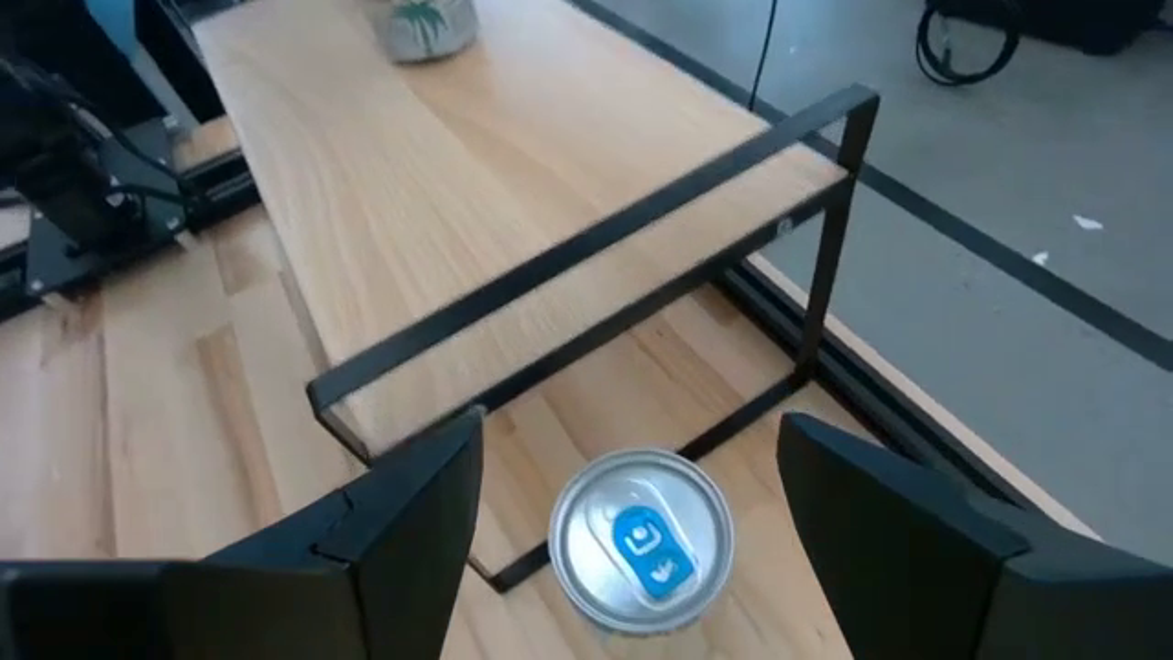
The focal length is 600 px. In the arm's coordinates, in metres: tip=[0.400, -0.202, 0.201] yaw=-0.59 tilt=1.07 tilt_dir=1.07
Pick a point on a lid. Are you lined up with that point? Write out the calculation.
Lid: pixel (644, 538)
Where the gripper would land if lowered vertically: (659, 566)
Gap right in the picture ≈ -0.004 m
Gap up in the picture ≈ 0.007 m
Picture right, in the arm's axes = (cos(yaw), sin(yaw)) = (cos(-0.59), sin(-0.59)) = (0.831, -0.556)
Picture up, in the arm's axes = (-sin(yaw), cos(yaw)) = (0.556, 0.831)
Move = gap right * picture right + gap up * picture up = -0.004 * (0.831, -0.556) + 0.007 * (0.556, 0.831) = (0.001, 0.008) m
Target = tip + move = (0.400, -0.202) + (0.001, 0.008) = (0.401, -0.194) m
Distance to move = sqrt(0.001^2 + 0.008^2) = 0.008 m
Lined up (within 0.02 m)? 0.008 < 0.02, so yes
